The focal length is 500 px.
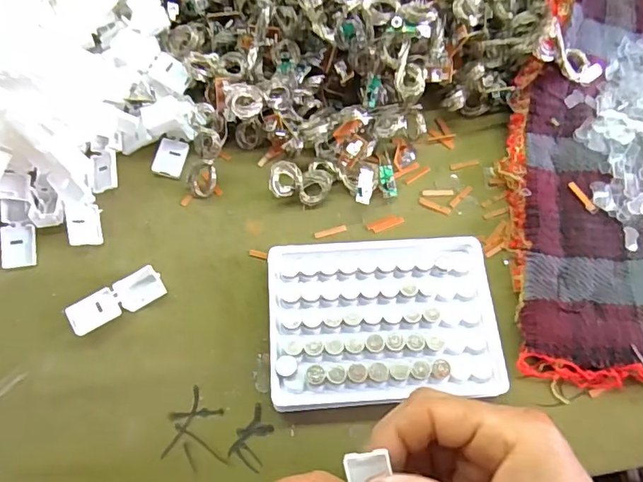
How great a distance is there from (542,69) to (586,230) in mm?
113

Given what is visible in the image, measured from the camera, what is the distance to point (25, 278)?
1.039ft

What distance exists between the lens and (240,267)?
1.056ft

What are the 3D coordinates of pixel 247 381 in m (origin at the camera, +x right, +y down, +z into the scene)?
(-0.043, 0.082, 0.292)

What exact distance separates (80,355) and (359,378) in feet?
0.538

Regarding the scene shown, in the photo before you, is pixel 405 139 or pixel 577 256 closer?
pixel 577 256

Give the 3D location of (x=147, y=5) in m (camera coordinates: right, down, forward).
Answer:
(-0.122, -0.165, 0.351)

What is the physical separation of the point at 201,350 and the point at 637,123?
1.060ft

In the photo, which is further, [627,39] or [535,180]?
[627,39]

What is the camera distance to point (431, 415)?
8.60 inches

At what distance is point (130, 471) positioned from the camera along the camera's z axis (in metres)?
0.271

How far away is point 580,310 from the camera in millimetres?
297

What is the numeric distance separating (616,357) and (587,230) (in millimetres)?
79

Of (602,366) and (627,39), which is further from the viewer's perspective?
(627,39)

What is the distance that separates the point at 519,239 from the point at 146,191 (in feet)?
0.819

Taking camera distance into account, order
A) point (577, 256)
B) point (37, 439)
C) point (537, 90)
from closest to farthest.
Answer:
point (37, 439) < point (577, 256) < point (537, 90)

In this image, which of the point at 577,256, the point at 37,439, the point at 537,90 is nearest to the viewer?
the point at 37,439

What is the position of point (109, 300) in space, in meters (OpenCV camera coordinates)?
(-0.127, 0.036, 0.301)

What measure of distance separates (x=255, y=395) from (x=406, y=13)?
10.02 inches

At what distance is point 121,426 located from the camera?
28.1cm

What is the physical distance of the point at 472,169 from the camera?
0.354m

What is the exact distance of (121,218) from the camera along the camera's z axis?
13.21 inches

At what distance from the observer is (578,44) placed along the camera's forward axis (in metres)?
0.351
